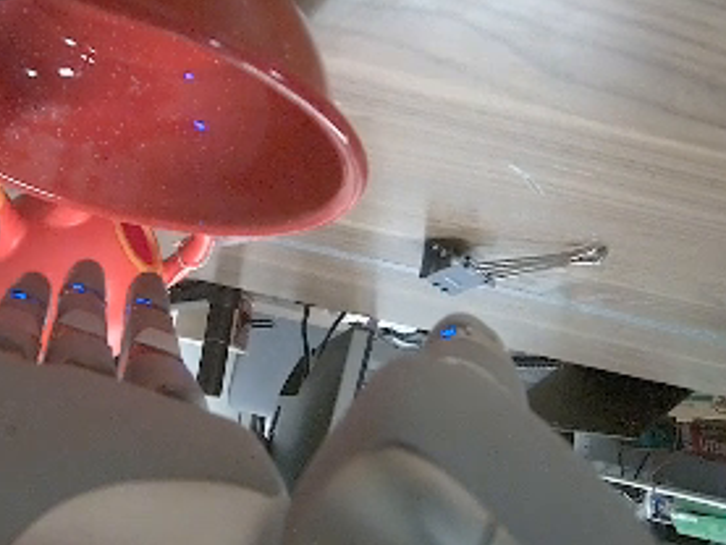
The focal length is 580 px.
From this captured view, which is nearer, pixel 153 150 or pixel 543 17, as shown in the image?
pixel 543 17

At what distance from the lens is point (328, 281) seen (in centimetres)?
56.6

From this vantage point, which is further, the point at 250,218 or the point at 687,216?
the point at 687,216

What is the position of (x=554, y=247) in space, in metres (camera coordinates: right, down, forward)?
(0.106, -0.015, 0.388)

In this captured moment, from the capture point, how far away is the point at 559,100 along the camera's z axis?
228mm

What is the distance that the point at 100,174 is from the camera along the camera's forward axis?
22.1 centimetres

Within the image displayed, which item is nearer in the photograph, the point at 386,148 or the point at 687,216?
the point at 386,148

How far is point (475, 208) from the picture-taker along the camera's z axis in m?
0.340

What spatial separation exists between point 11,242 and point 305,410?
1.857ft

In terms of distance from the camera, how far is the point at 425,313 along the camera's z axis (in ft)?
2.123

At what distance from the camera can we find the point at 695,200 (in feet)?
0.994

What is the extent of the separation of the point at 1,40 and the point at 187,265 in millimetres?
232

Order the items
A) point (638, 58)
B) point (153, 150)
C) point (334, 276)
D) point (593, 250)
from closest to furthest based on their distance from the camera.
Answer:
point (638, 58) < point (153, 150) < point (593, 250) < point (334, 276)

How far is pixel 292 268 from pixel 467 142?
0.295m

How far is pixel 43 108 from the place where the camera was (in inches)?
7.79

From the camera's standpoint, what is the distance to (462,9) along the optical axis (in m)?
0.180

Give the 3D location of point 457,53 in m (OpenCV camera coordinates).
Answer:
(0.029, -0.067, 0.203)

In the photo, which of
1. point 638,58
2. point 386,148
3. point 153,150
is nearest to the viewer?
point 638,58

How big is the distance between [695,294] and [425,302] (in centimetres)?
21.0

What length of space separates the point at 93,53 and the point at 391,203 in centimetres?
19.4

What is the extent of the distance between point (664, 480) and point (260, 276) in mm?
2254

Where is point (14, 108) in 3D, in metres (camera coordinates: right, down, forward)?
(-0.131, -0.057, 0.192)

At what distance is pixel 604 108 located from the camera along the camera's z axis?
23.2 cm
